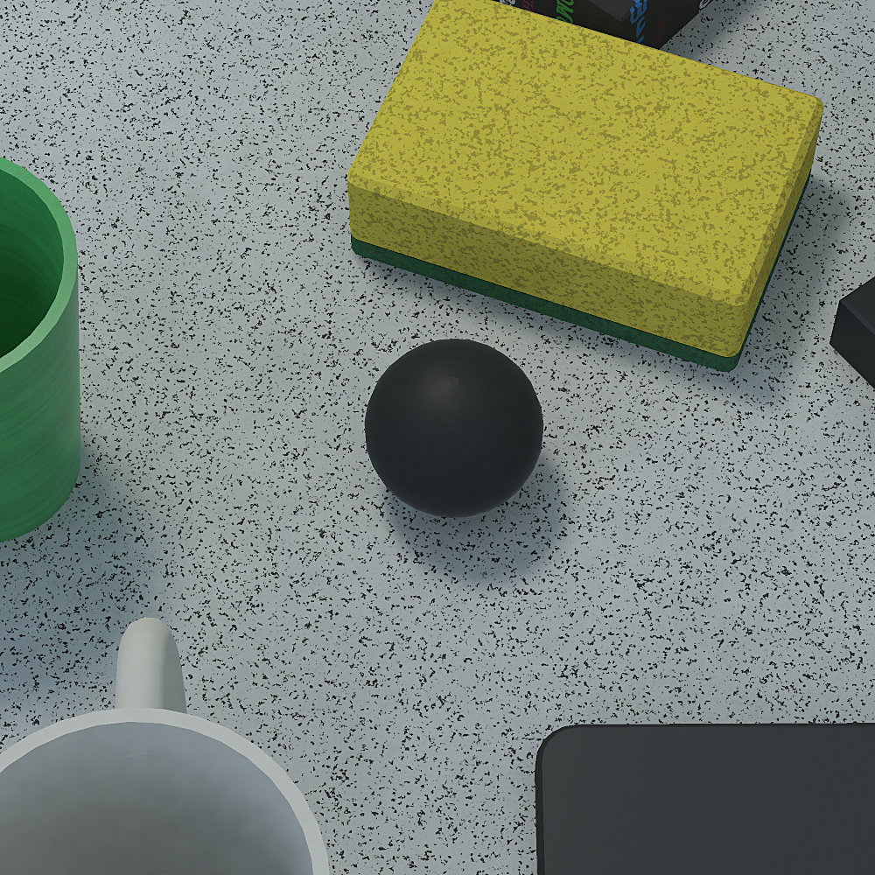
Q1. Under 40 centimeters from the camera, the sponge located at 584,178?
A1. nope

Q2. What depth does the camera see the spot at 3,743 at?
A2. 59.4 centimeters

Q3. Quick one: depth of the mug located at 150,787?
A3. 51.7 centimeters

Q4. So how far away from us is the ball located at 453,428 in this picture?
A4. 59.1 centimeters

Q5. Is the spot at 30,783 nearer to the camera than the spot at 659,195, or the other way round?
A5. the spot at 30,783

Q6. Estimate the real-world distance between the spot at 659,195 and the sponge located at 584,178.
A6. 1.9 centimeters

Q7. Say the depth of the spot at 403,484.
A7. 60.0 centimeters

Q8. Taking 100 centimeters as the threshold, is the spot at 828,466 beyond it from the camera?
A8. nope

